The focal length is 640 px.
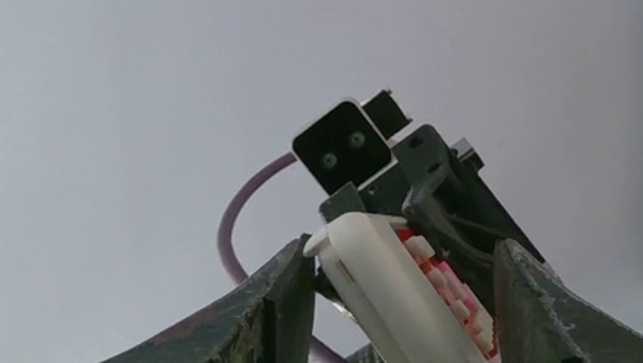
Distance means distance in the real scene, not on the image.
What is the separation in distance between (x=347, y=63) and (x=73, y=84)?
0.914 ft

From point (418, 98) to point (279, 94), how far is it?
14.8cm

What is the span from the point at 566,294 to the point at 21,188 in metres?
0.690

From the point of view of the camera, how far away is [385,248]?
0.410 feet

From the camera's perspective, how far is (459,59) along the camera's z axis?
0.674 meters

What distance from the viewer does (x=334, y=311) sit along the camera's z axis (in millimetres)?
698

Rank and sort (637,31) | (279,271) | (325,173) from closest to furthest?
1. (279,271)
2. (325,173)
3. (637,31)

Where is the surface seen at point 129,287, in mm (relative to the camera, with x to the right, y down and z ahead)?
(-198, 112, 710)

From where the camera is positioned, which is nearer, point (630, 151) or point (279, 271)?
point (279, 271)

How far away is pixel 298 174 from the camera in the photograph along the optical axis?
0.691m

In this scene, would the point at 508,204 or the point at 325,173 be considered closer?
the point at 325,173

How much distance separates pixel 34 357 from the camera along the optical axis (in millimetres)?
721

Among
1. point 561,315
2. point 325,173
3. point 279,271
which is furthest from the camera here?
point 325,173

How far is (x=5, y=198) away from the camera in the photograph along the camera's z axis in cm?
70.2

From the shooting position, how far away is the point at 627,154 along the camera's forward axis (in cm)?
68.0

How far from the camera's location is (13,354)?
0.721 m

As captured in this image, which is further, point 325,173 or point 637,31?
point 637,31

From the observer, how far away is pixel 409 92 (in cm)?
68.0

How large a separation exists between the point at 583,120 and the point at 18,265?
0.623 m

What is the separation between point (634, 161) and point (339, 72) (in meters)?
0.352

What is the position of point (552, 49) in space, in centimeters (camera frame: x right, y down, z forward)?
(25.7, -14.7, 66.9)

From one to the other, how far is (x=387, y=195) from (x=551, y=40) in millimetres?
463

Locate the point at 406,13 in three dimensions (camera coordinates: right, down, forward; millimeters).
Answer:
(92, -180, 670)
